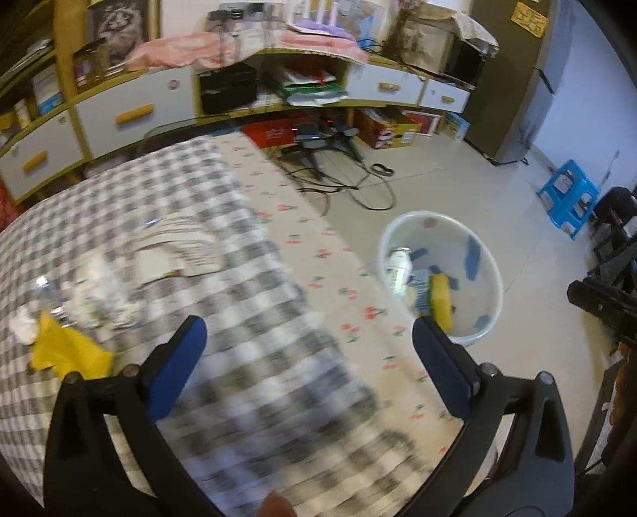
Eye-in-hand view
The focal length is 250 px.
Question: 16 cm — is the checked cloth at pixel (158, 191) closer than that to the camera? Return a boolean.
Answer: false

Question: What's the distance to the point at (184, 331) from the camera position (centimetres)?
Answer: 8.9 cm or so.

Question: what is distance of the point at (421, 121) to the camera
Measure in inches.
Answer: The depth is 45.2 in.

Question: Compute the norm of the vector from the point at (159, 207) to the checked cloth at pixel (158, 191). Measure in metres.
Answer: Somewhere around 0.034 m.

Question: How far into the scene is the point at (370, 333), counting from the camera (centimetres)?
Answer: 19.8 cm.

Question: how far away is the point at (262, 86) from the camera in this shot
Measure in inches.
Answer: Maybe 31.2 in.

